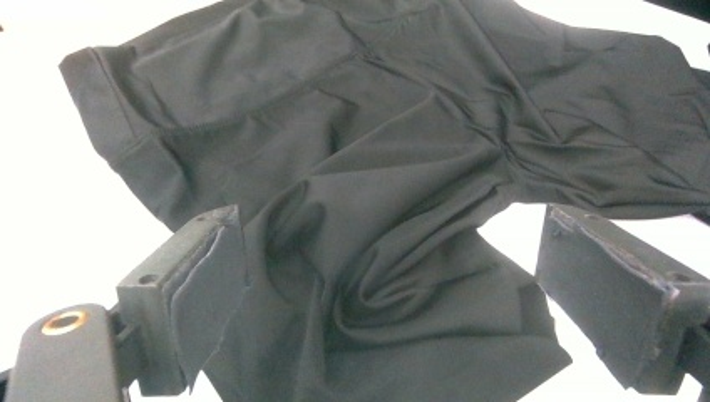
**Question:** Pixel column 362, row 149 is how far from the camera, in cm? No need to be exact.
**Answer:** Maybe 20 centimeters.

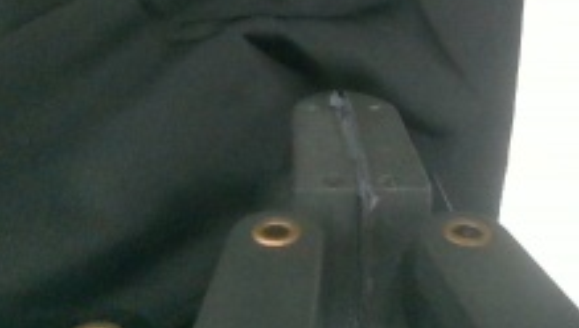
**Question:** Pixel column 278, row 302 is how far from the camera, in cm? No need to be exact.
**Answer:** Maybe 6 centimeters.

